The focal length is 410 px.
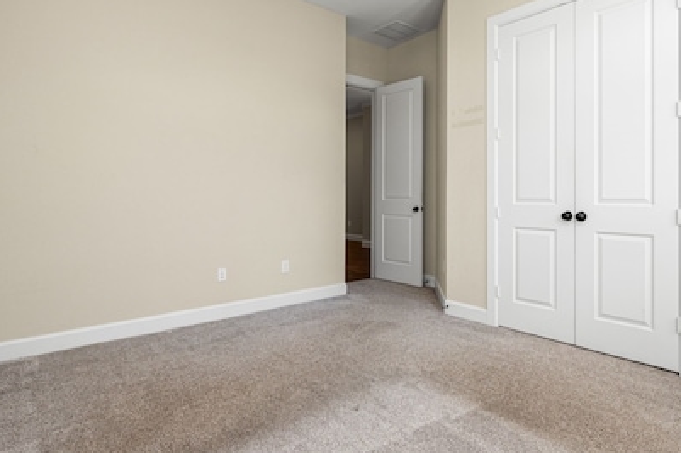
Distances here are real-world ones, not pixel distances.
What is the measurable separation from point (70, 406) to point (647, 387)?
10.1 feet

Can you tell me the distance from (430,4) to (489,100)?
1.43 meters

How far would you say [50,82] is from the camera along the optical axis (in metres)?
2.91

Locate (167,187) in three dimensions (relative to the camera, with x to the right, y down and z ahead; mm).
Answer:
(-1373, -334, 3422)

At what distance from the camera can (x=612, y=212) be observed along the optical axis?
2.63 metres

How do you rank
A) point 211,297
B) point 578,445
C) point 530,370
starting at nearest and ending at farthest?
point 578,445 < point 530,370 < point 211,297

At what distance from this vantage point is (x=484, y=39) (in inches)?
129

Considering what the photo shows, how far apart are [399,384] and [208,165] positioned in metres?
2.39

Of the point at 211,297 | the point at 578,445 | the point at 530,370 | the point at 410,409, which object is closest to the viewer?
the point at 578,445

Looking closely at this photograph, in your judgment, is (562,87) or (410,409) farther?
(562,87)

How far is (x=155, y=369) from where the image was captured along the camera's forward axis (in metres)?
2.73

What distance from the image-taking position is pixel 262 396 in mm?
2322

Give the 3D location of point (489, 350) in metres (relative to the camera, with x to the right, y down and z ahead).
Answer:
(1.07, 0.86, 2.88)

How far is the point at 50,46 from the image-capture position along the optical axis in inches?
114

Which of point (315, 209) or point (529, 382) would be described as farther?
point (315, 209)

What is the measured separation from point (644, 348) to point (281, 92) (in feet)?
11.8

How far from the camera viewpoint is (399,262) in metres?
5.08

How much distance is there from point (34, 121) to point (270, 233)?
195 cm

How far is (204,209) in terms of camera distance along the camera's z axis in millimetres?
3629

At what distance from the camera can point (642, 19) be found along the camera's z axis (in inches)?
93.7

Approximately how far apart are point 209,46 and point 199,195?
129cm

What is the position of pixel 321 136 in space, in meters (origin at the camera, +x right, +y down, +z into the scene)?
(-0.18, -0.97, 4.30)
